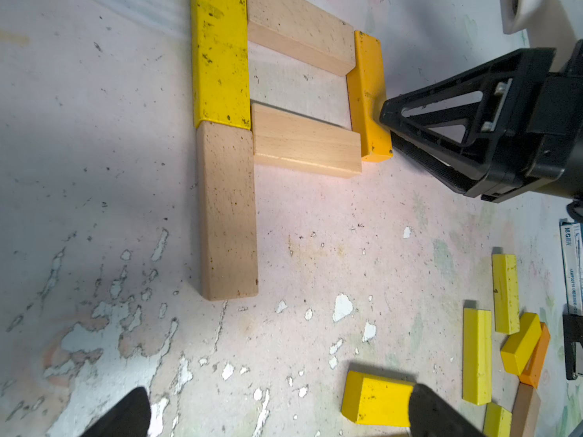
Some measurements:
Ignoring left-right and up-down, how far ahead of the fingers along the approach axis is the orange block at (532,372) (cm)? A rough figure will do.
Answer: around 17 cm
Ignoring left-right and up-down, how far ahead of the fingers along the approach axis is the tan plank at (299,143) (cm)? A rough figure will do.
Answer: around 11 cm
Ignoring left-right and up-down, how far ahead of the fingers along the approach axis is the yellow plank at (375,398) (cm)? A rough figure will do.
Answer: around 6 cm
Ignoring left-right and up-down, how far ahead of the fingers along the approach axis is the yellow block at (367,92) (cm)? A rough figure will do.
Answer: around 17 cm
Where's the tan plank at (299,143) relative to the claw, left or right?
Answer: right
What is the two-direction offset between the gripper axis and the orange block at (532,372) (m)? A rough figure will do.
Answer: 0.33 m right, then 0.21 m down
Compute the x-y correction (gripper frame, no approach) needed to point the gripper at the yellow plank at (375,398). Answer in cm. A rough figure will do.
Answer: 7 cm right, then 9 cm down
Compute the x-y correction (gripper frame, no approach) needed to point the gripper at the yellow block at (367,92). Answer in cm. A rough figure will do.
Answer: 7 cm right, then 9 cm up
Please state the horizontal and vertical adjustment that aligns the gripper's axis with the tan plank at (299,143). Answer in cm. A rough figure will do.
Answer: 1 cm right, then 6 cm up
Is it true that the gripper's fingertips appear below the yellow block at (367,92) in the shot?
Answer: yes
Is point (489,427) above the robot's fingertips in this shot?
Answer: no
